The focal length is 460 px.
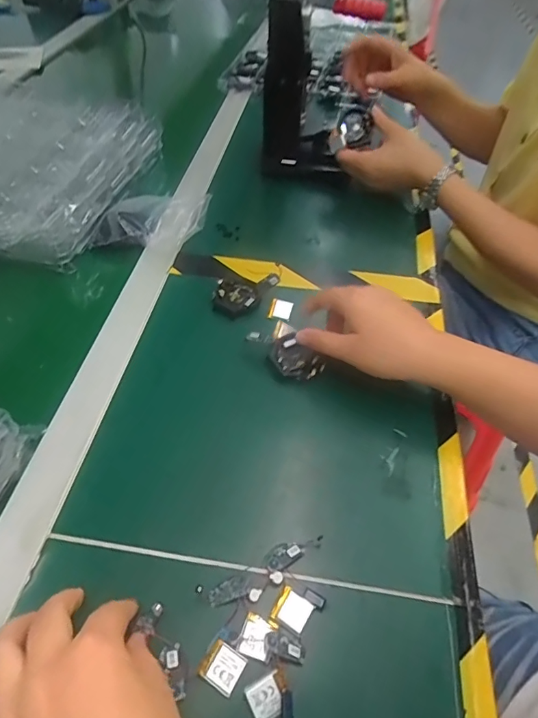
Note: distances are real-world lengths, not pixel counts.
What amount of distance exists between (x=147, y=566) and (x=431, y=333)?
278 millimetres

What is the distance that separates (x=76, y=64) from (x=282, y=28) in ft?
3.085

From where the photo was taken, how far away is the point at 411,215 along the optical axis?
0.597 metres

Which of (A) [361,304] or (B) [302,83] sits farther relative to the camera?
(B) [302,83]

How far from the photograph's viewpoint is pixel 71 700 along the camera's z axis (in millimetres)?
202

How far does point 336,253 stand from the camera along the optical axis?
65.8 centimetres

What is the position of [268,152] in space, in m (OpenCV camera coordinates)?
(0.000, -0.280, 0.629)

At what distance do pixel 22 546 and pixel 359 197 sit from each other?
548mm

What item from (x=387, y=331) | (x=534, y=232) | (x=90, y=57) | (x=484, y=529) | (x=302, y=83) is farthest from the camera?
(x=90, y=57)

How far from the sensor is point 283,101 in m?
0.601

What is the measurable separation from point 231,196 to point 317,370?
37.0 centimetres

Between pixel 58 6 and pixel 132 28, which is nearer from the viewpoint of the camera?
pixel 58 6

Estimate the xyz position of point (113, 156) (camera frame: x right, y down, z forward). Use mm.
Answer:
(-197, -256, 585)

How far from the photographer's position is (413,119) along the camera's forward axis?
76.1cm

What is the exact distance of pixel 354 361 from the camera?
1.280 feet

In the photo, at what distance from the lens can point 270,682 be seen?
26.8 centimetres

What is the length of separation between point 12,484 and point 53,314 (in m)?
0.276

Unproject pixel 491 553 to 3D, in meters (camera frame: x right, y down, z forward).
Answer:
(0.524, 0.457, 1.090)

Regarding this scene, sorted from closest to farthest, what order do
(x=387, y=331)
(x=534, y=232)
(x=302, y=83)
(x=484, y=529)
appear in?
(x=387, y=331) → (x=534, y=232) → (x=302, y=83) → (x=484, y=529)

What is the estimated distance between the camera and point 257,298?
49.1 centimetres

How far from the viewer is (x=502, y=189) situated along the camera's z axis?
0.661 metres

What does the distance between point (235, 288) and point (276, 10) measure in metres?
0.316

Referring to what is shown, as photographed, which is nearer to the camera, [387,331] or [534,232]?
[387,331]
